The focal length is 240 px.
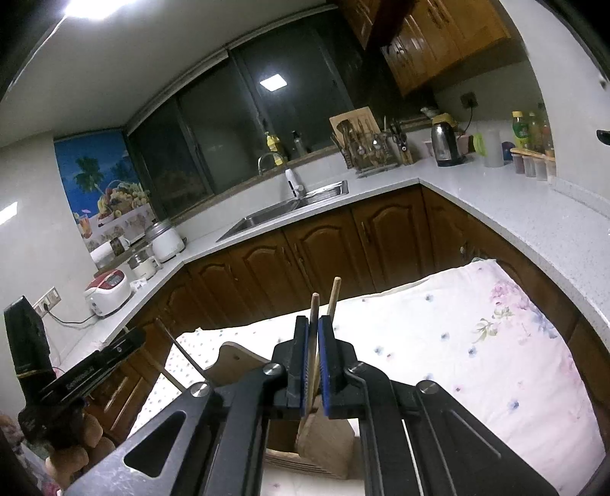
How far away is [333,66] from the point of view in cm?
133.5

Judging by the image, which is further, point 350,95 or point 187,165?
point 187,165

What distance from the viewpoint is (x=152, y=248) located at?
4.906 feet

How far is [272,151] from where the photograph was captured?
5.073 feet

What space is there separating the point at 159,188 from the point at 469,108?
266.6cm

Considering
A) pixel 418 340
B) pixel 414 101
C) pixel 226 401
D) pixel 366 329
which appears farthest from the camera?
pixel 414 101

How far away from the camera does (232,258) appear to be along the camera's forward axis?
131.3cm

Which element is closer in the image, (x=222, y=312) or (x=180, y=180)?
(x=222, y=312)

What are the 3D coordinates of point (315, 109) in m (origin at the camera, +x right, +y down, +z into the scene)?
(0.049, -1.146, 1.513)

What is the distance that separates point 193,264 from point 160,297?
1.042 feet

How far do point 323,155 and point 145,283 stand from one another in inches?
58.50

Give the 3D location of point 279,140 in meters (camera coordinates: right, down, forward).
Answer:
(-0.229, -0.928, 1.631)

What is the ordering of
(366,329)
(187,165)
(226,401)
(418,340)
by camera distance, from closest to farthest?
(226,401) < (418,340) < (366,329) < (187,165)

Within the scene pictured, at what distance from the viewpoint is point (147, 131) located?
1.642 meters

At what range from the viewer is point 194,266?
1.374 m

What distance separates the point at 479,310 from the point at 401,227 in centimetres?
89.0

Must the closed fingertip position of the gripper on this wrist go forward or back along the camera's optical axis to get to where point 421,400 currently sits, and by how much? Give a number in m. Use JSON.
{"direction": "back", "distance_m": 0.072}

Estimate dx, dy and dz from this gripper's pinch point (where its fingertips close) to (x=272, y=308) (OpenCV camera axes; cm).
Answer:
(-23.0, 26.4, 130.6)

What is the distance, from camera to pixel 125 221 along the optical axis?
158.7 centimetres

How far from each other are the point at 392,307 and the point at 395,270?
907 millimetres

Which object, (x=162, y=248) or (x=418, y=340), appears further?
(x=162, y=248)

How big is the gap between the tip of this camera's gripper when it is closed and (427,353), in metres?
0.264

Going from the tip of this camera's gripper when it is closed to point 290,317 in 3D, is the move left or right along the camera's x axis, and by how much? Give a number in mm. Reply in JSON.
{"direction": "left", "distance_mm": 39}

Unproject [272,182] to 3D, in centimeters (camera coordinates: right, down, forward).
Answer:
(-27.0, -57.7, 165.6)

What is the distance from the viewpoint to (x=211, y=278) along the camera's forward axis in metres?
1.395

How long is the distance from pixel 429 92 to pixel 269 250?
172.3 centimetres

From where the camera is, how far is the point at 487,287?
1.090ft
